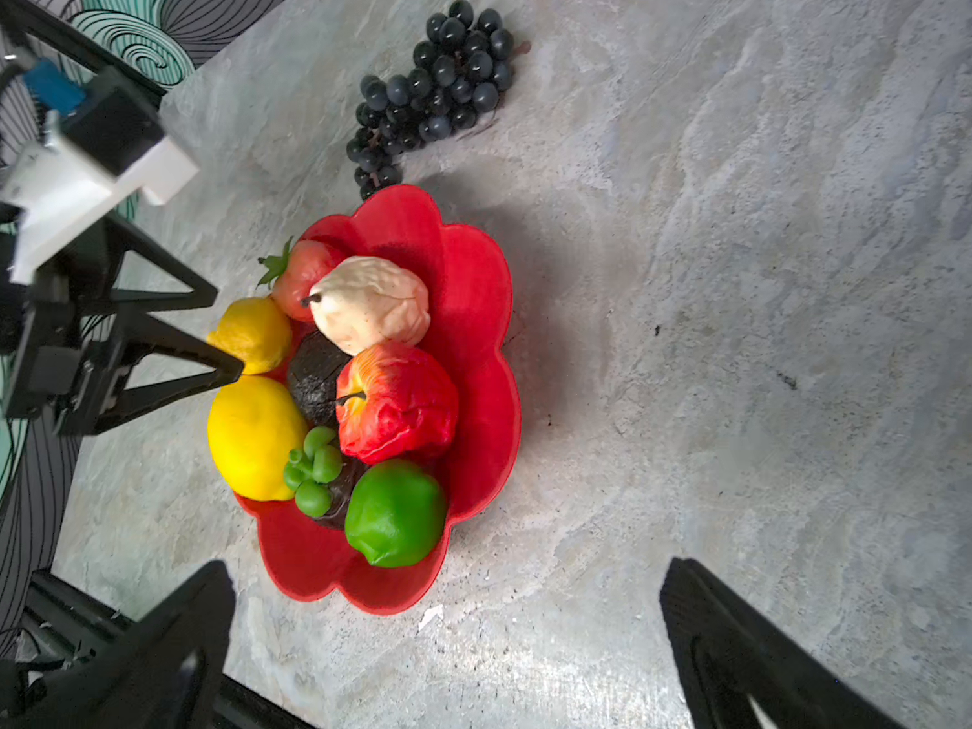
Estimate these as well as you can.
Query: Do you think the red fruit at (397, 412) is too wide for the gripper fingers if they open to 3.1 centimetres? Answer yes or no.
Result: yes
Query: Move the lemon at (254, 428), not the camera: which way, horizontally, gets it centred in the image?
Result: right
